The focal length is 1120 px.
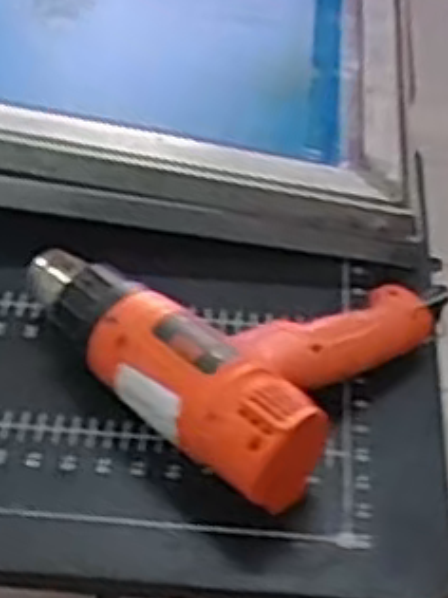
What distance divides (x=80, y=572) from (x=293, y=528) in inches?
4.71

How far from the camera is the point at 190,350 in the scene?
0.62 metres

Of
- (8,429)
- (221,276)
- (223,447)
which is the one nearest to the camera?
(223,447)

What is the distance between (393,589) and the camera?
0.59 m

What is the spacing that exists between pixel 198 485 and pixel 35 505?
9.2 centimetres

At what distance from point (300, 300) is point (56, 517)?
0.24m

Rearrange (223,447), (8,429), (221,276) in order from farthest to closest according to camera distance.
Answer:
(221,276)
(8,429)
(223,447)

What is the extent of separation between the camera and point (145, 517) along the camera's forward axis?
621 millimetres

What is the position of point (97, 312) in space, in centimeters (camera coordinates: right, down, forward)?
(-7.4, 0.8, 66.0)

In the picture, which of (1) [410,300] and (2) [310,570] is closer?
(2) [310,570]

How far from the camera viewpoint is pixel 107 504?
2.051 feet

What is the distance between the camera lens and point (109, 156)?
736 millimetres

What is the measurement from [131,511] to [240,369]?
0.332ft

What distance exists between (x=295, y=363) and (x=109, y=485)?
0.416 ft

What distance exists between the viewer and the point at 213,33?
1.13 metres

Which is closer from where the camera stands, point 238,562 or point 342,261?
point 238,562

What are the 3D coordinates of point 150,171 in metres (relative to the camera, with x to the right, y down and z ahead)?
(-0.048, -0.083, 0.739)

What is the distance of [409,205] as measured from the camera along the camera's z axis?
0.77 metres

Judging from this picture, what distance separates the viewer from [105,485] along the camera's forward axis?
25.03 inches

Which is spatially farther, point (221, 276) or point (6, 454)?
point (221, 276)

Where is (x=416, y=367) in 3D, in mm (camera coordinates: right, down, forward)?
(123, 44, 717)

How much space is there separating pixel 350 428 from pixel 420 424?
44 mm

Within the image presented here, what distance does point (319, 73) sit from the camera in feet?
2.94
